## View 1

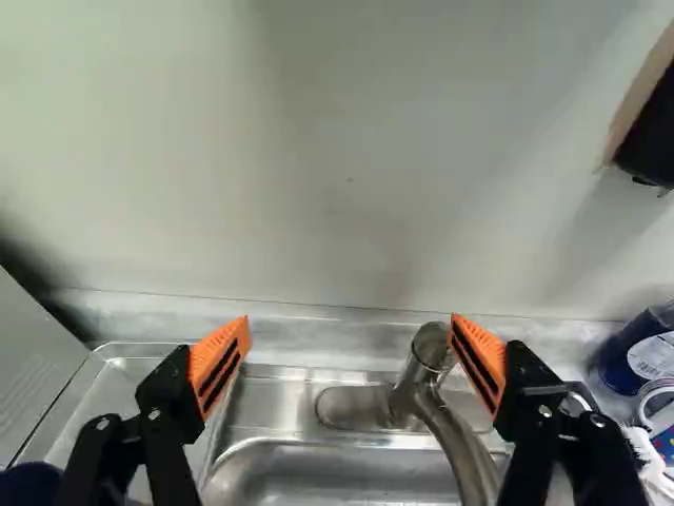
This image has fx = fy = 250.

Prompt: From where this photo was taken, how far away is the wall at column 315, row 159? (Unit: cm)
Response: 24.3

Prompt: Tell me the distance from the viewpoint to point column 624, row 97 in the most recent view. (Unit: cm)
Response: 20.0

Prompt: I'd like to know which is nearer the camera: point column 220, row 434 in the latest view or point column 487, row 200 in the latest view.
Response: point column 487, row 200 in the latest view

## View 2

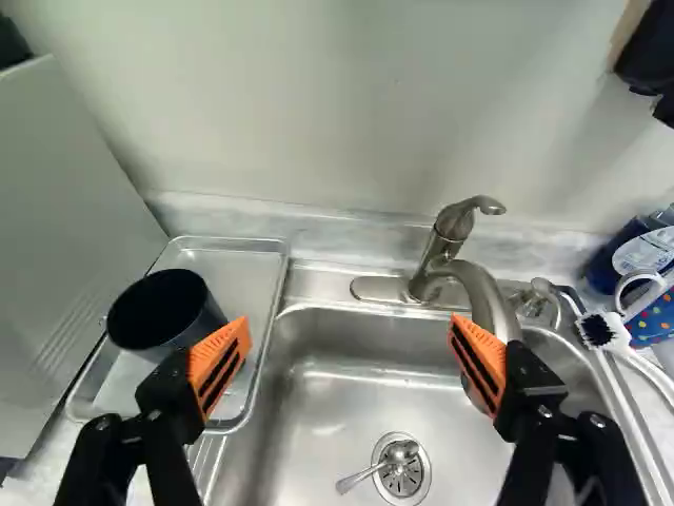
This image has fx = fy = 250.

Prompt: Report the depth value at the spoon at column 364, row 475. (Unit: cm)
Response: 45.8

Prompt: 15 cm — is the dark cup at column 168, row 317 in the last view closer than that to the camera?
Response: No

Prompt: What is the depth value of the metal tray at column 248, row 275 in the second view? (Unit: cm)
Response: 46.8

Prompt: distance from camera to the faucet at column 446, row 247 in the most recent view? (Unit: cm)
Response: 34.4

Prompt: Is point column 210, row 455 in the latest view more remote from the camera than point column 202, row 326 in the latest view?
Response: Yes

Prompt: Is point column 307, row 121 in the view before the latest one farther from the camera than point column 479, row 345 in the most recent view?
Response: Yes

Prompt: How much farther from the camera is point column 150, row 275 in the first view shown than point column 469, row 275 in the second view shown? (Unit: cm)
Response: 10.5

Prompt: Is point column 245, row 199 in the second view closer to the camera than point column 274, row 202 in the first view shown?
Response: No

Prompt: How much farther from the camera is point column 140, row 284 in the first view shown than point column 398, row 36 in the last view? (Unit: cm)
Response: 9.3

